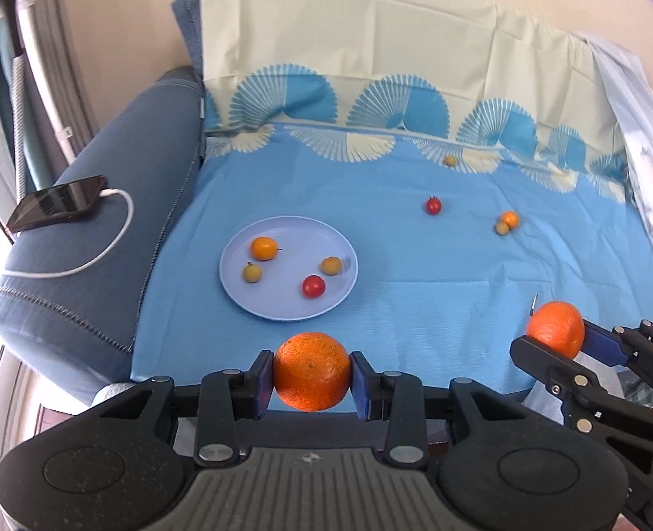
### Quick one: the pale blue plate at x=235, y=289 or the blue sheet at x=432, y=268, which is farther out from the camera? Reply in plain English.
Between the blue sheet at x=432, y=268 and the pale blue plate at x=235, y=289, the greater distance from the camera belongs to the blue sheet.

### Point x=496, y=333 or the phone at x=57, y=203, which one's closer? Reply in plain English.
Comparing the phone at x=57, y=203 with point x=496, y=333, the nearer to the camera is the phone at x=57, y=203.

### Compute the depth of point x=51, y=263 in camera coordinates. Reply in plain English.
The distance from the camera to point x=51, y=263 is 251 millimetres.

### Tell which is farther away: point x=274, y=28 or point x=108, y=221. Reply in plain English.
Comparing point x=108, y=221 and point x=274, y=28, the more distant object is point x=274, y=28.

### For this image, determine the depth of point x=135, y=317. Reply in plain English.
Point x=135, y=317 lies at roughly 330 millimetres from the camera.

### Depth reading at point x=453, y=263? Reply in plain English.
The distance between the lens and point x=453, y=263 is 488 millimetres.

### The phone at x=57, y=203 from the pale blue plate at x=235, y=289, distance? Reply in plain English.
The direct distance between the phone at x=57, y=203 and the pale blue plate at x=235, y=289 works out to 269 millimetres.

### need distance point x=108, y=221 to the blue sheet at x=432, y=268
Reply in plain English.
The real-world distance between point x=108, y=221 and the blue sheet at x=432, y=268 is approximately 452 millimetres.

